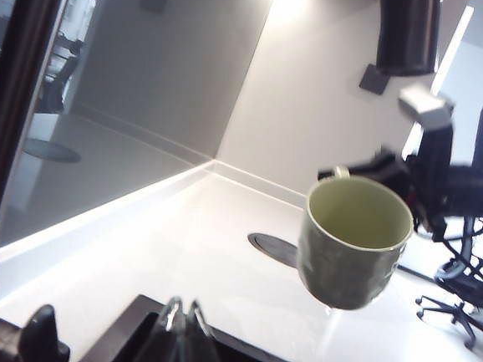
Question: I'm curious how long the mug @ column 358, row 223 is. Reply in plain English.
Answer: It's 12.3 centimeters long.

